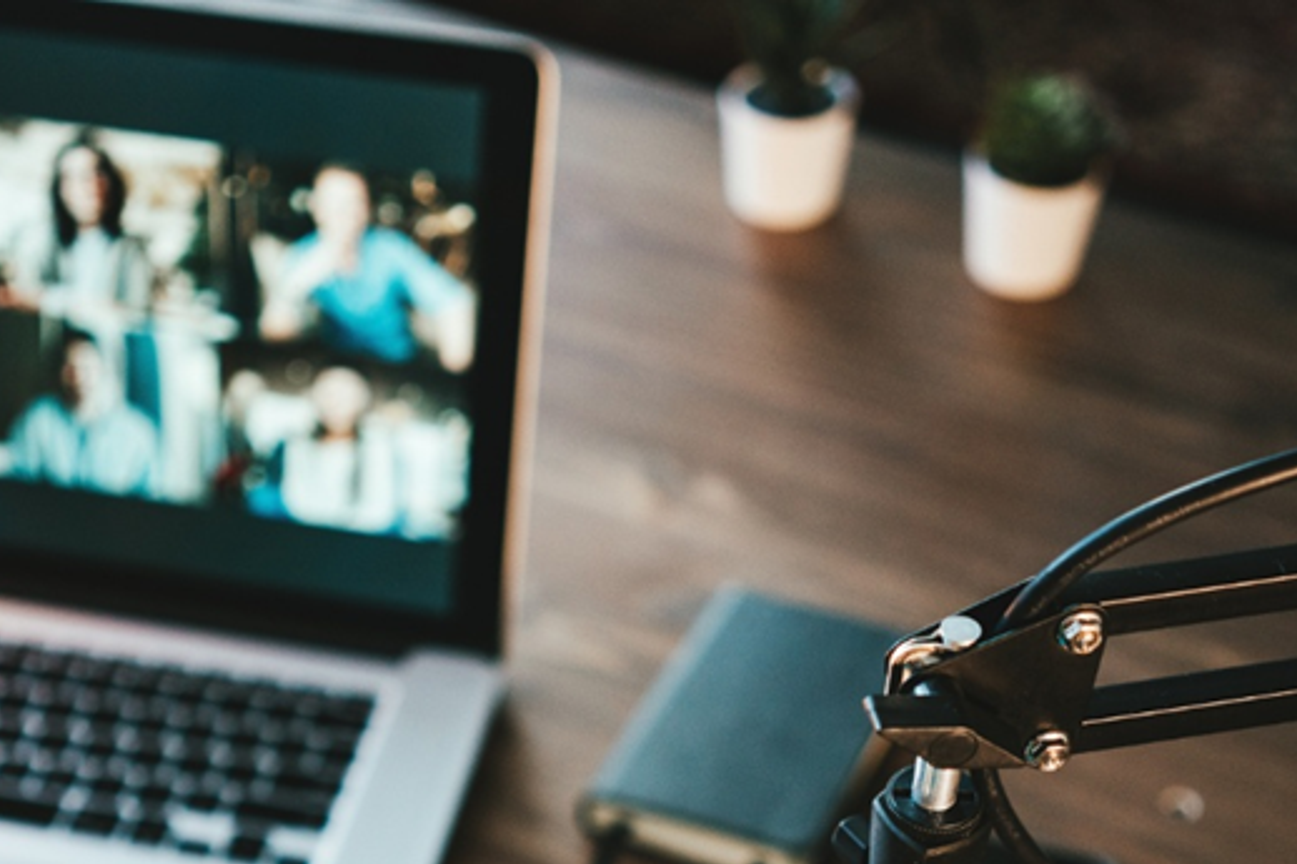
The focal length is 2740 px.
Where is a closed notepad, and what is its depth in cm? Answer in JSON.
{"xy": [747, 740], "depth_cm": 87.2}
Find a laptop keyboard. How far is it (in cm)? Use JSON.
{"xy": [136, 750], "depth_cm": 89.3}
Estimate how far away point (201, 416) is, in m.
0.91
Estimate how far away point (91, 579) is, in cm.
94.2
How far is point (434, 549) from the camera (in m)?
0.90
